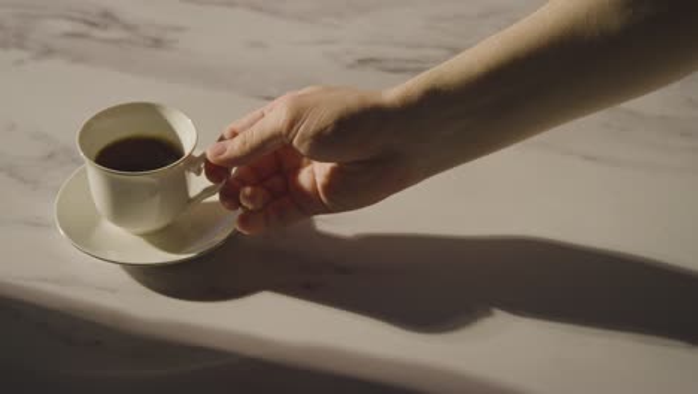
Operator: distance camera the white ceramic cup at <142, 187>
(Unit: centimeters)
Robot: 80.5 centimeters
Operator: How far does the camera sit from the white saucer? (Unit: centimeters)
Robot: 83.5 centimeters
Operator: Measure the straight-line distance from the black coffee in cup at <139, 154> to the white saucer at <137, 246>. (Unit: centimeters)
Robot: 7.0 centimeters
Operator: Looking at this photo, what's the depth of the black coffee in cup at <139, 154>? (Unit: centimeters)
Robot: 85.2 centimeters
Operator: between point <366, 64> and the cup rim at <136, 173> which is further from camera
Robot: Point <366, 64>
Operator: Does point <560, 108> sit beyond the 43 centimeters mark from the camera? Yes or no?
Robot: Yes
Operator: Guess how far point <401, 251> is from the lens. (Unit: centimeters)
Robot: 86.0 centimeters
